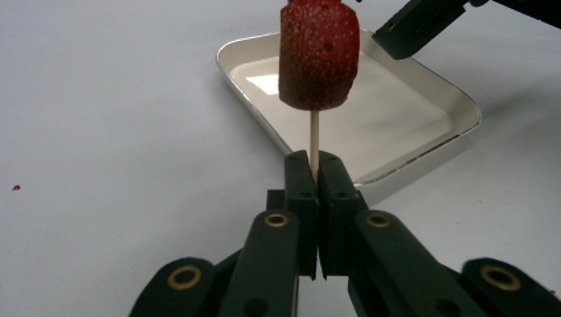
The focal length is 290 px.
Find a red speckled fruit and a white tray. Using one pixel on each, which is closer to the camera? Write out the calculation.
Red speckled fruit: pixel (320, 41), depth ≈ 7.6 cm
White tray: pixel (405, 112), depth ≈ 21.2 cm
Compare the depths: 7.6 < 21.2
Closer: red speckled fruit
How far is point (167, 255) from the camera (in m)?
0.12
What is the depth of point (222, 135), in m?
0.18
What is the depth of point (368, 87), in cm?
22.8
